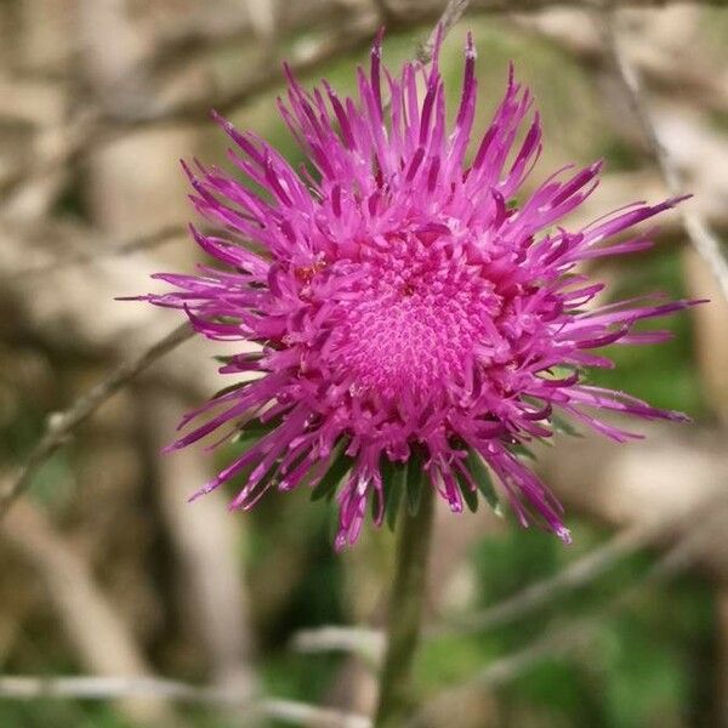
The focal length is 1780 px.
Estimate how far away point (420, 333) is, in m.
0.151
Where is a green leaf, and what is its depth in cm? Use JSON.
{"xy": [414, 479], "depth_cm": 15.5}
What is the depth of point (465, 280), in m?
0.154
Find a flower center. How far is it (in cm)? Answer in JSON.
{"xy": [411, 317], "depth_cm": 15.2}
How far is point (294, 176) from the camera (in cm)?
15.3
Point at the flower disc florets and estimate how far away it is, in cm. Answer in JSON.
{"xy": [404, 300], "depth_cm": 15.3}
